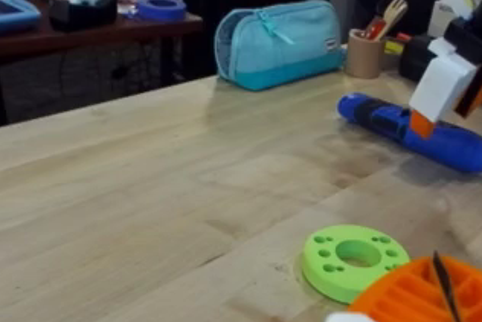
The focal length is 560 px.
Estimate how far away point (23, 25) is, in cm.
107.8
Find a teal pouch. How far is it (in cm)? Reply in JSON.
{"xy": [273, 40], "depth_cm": 73.1}
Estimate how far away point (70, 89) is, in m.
2.349
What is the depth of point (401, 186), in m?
0.573
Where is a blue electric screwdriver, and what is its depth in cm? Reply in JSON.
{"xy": [455, 148], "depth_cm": 60.7}
